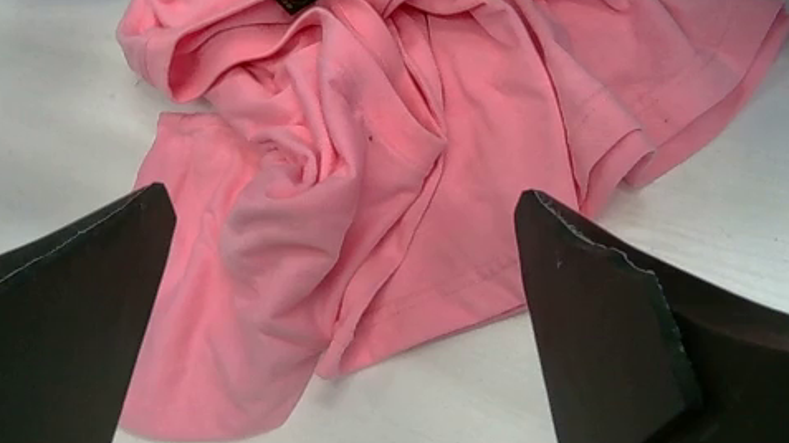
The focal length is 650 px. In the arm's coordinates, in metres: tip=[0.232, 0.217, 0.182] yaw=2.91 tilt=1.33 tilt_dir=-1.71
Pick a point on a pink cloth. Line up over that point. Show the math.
Pink cloth: at (477, 61)
Going straight down, the gripper lands at: (469, 312)
Gap right in the picture ≈ 0.012 m
Gap up in the picture ≈ 0.119 m
Picture right, in the arm's axes = (cos(yaw), sin(yaw)) = (cos(2.91), sin(2.91)) = (-0.973, 0.230)
Picture up, in the arm's axes = (-sin(yaw), cos(yaw)) = (-0.230, -0.973)
Move = gap right × picture right + gap up × picture up = 0.012 × (-0.973, 0.230) + 0.119 × (-0.230, -0.973) = (-0.039, -0.113) m
Goal = tip + move = (0.232, 0.217) + (-0.039, -0.113) = (0.193, 0.104) m
Length of the move = √((-0.039)² + (-0.113)²) = 0.120 m
Lined up already (within 0.02 m)? 0.120 ≥ 0.02, so no
